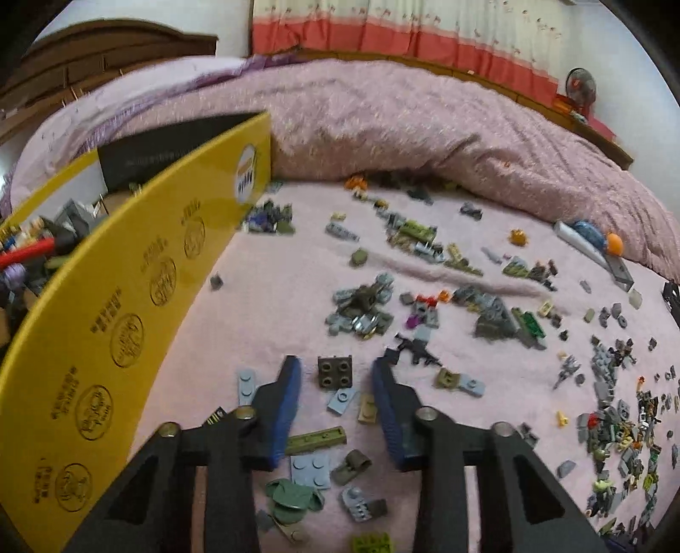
- the yellow box at pixel (127, 332) depth: 92 millimeters
- the point at (471, 286) z-depth: 169 millimeters
- which farther the point at (358, 409) or the point at (484, 133): the point at (484, 133)
- far object the point at (213, 223) vs the point at (111, 296): the point at (213, 223)
- the brown brick at pixel (335, 371) compared to the point at (413, 154), nearer: the brown brick at pixel (335, 371)
- distance the yellow box at pixel (127, 332) to the point at (358, 409): 114 millimeters
- sensor-to-point at (134, 421) distance: 93 millimeters
- estimated 3D distance, the brown brick at pixel (335, 371) to the point at (413, 154): 244 millimeters
